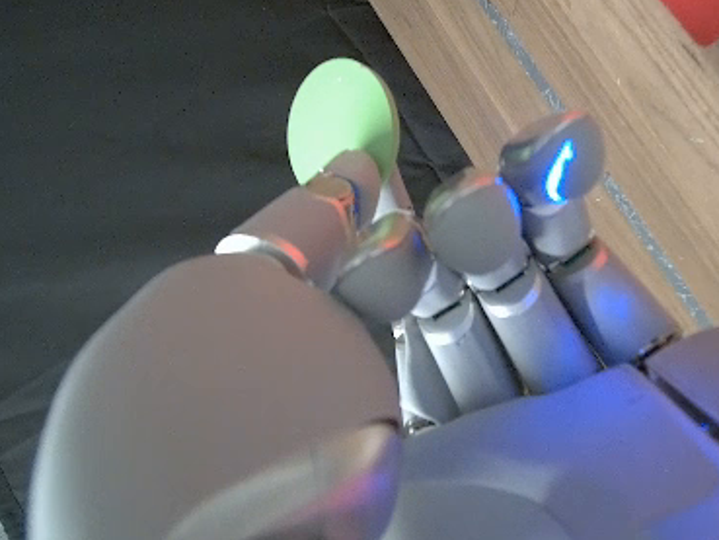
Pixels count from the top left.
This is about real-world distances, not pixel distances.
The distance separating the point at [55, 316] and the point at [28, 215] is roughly 148 millimetres.
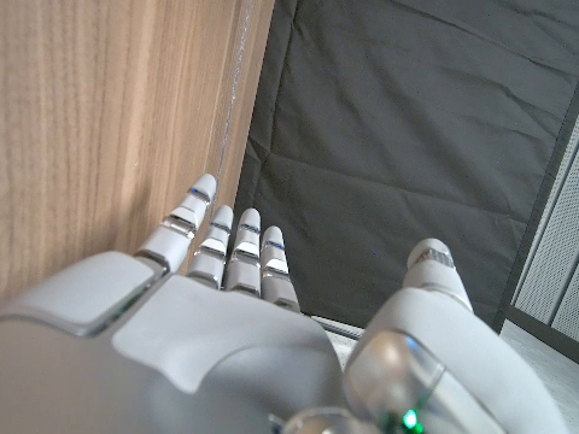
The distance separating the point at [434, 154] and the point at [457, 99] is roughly 136 millimetres.
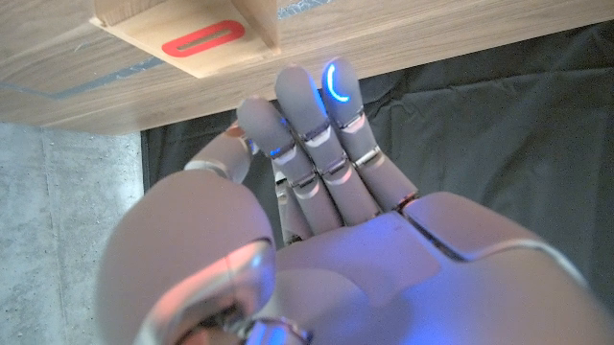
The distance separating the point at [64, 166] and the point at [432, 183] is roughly 969 millimetres.
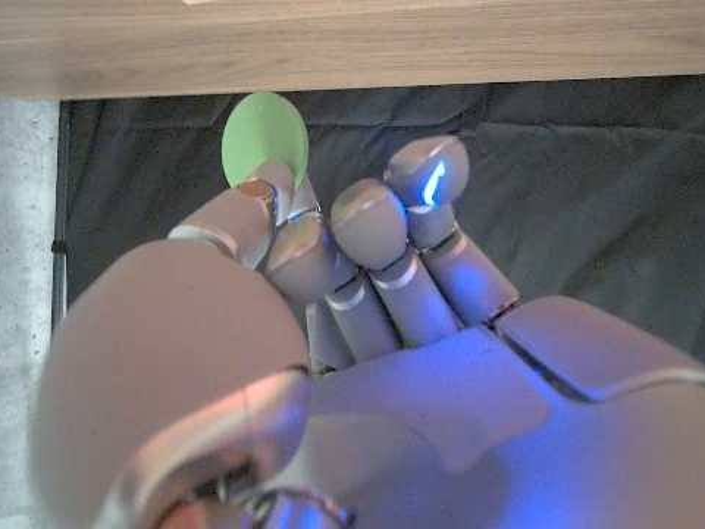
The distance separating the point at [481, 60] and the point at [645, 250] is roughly 364 millimetres.
